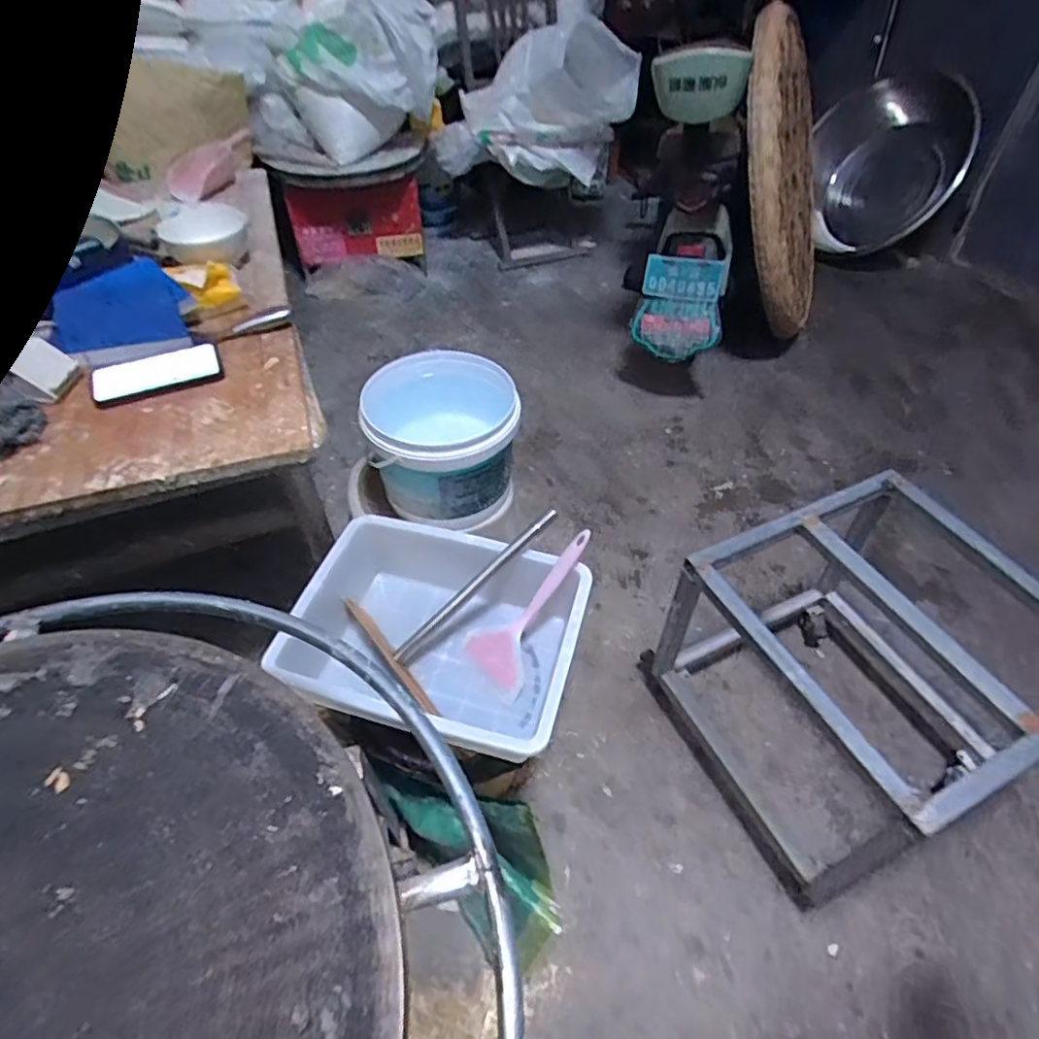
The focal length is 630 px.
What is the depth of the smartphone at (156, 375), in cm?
83.0
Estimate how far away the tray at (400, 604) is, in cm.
85.4
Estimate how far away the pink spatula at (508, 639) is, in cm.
83.4
